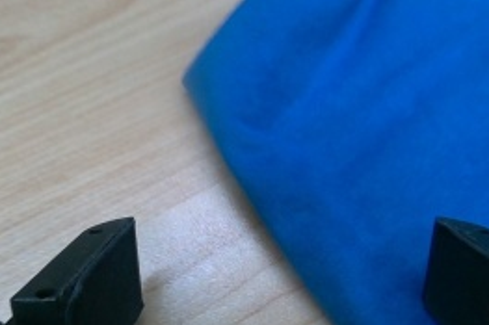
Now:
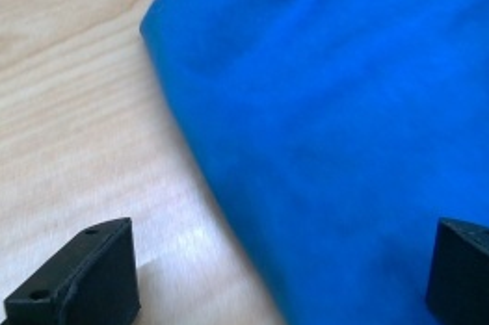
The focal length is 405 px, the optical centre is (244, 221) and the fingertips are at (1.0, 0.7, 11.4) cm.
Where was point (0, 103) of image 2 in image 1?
[8, 95]
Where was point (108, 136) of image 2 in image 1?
[107, 120]
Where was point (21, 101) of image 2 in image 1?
[26, 93]
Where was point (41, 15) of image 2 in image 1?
[43, 17]
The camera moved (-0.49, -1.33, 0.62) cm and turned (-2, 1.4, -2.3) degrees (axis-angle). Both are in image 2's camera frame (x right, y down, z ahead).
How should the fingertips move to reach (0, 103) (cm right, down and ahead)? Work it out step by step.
Same point in image 1: (8, 95)
Lens distortion: small
With the camera's turn undone = (8, 95) rotated by (2, -1.4, 2.3) degrees = (-3, 67)
Disparity in y = 67 − 103 = -36 px
Pixels from centre = 67 − 221 = -154 px
Depth = (focal length × move down − pixels from centre × move ahead) ÷ disparity = (405 × (-1.33) − (-154) × 0.62) ÷ (-36) = (-538.65 − (-95.48)) ÷ (-36) = -443.17 ÷ (-36) = 12.3 cm
Right of the camera = (x − centre x) × depth ÷ focal length = (0 − 244) × 12.3 ÷ 405 = -7.4 cm
Down from the camera = (y − centre y) × depth ÷ focal length = (103 − 221) × 12.3 ÷ 405 = -3.6 cm
From the fingertips = (right, down, depth) − fingertips = (-7.4, -3.6, 12.3) − (1.0, 0.7, 11.4) = (-8.4, -4.3, 0.9) cm
Between the fingers? no
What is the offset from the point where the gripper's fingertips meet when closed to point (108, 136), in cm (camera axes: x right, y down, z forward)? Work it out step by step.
Same point in image 1: (107, 120)
Lens distortion: small
With the camera's turn undone = (107, 120) rotated by (2, -1.4, 2.3) degrees = (99, 98)
Disparity in y = 98 − 136 = -38 px
Pixels from centre = 98 − 221 = -123 px
Depth = (focal length × move down − pixels from centre × move ahead) ÷ disparity = (405 × (-1.33) − (-123) × 0.62) ÷ (-38) = (-538.65 − (-76.26)) ÷ (-38) = -462.39 ÷ (-38) = 12.2 cm
Right of the camera = (x − centre x) × depth ÷ focal length = (108 − 244) × 12.2 ÷ 405 = -4.1 cm
Down from the camera = (y − centre y) × depth ÷ focal length = (136 − 221) × 12.2 ÷ 405 = -2.6 cm
From the fingertips = (right, down, depth) − fingertips = (-4.1, -2.6, 12.2) − (1.0, 0.7, 11.4) = (-5.1, -3.3, 0.8) cm
Between the fingers? no
